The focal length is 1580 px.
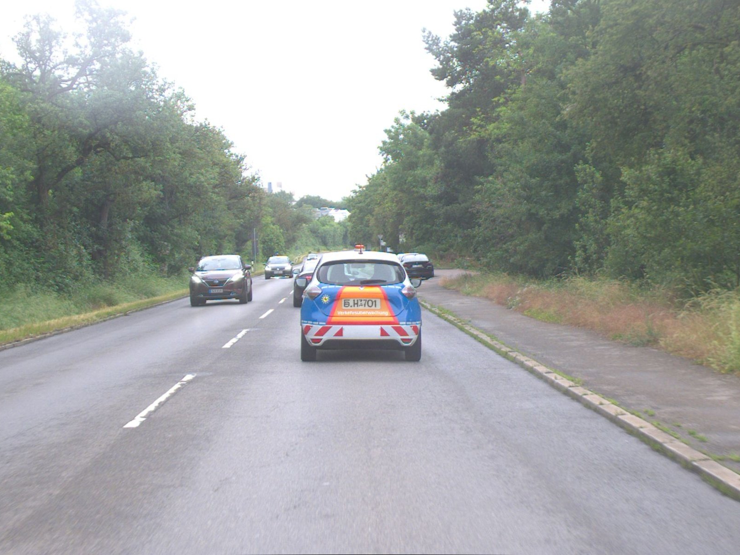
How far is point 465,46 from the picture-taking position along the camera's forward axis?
61.3m

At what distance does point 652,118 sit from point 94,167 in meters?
39.6

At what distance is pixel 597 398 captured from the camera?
16.0 m

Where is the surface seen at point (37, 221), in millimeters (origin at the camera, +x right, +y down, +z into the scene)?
(-10544, -1757, 50268)

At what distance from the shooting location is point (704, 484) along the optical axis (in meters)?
10.6

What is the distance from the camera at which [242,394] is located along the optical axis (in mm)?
17049

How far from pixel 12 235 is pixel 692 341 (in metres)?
28.1

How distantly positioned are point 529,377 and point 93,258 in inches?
1640

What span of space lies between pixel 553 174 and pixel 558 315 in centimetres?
1299

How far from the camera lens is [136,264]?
214ft

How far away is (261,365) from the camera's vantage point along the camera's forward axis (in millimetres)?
20929

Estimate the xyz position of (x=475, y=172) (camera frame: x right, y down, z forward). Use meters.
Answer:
(4.28, -4.24, 64.57)

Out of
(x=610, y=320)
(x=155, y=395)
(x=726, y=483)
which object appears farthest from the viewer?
(x=610, y=320)

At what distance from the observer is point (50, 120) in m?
53.4

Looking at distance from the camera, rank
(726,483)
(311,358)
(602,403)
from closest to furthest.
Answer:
(726,483), (602,403), (311,358)

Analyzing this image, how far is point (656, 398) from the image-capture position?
1572cm

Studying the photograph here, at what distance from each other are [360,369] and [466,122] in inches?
1543

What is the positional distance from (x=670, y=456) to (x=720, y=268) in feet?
50.1

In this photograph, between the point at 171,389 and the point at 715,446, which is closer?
the point at 715,446

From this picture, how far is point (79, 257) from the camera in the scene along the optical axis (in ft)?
174

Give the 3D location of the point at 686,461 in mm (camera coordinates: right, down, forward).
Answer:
(2309, 1333, 11587)

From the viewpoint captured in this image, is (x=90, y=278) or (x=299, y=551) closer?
(x=299, y=551)

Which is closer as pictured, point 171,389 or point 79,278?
point 171,389
